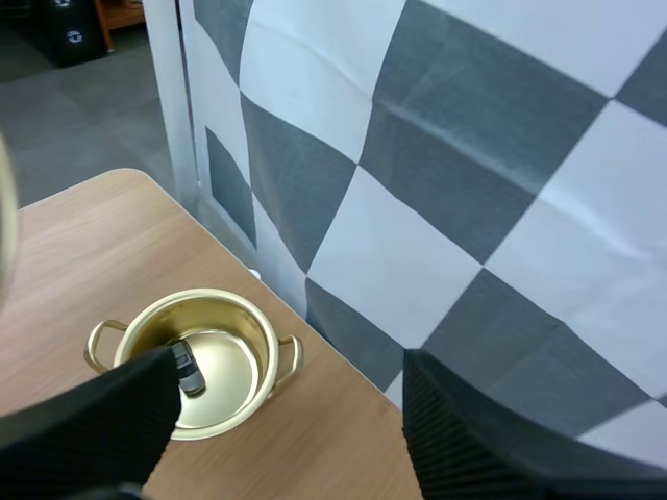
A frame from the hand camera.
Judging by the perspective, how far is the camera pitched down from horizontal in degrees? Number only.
51
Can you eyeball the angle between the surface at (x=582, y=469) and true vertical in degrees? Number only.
27
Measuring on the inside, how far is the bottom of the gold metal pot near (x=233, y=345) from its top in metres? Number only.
0.06
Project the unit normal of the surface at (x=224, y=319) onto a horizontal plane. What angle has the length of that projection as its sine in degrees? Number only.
81
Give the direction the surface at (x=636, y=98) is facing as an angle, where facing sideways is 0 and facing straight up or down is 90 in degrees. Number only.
4
